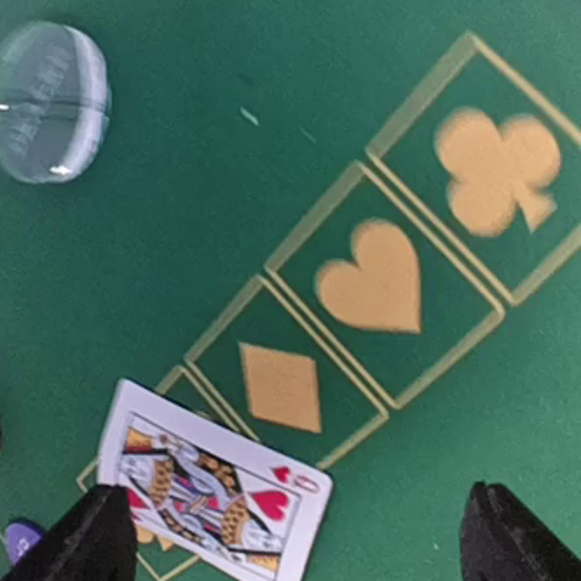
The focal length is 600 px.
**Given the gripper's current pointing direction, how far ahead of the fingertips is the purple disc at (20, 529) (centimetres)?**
About 8.9 centimetres.

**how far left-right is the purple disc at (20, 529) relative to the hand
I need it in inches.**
5.3 inches to the left.

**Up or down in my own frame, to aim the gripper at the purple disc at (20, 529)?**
Down.

